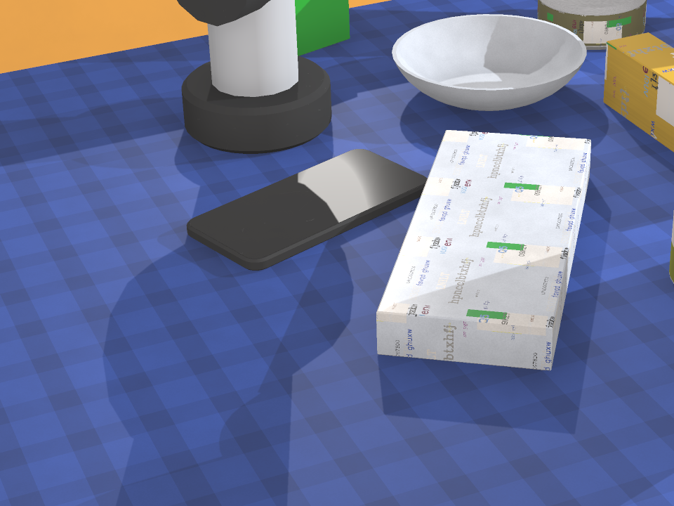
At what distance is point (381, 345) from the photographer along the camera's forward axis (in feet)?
2.961

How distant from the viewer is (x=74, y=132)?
1.171 meters

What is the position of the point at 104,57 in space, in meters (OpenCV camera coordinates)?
(-0.184, -0.155, 1.289)

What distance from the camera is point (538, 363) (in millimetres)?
885

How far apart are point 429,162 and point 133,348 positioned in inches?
11.15

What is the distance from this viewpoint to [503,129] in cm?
115.0

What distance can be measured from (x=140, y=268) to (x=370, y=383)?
0.628 feet

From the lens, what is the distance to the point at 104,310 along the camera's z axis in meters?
0.957

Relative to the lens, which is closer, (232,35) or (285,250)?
(285,250)

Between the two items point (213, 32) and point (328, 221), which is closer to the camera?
point (328, 221)

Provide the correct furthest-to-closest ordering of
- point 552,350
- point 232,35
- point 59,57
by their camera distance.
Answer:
point 59,57 → point 232,35 → point 552,350

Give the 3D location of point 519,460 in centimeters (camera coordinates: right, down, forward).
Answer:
(9.2, 10.4, 81.9)

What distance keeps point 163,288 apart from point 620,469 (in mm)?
309

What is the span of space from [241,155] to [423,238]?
0.700 ft

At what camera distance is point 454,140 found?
1.073 metres

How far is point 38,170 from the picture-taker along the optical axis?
1.120 meters

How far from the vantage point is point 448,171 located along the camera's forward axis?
1034 mm
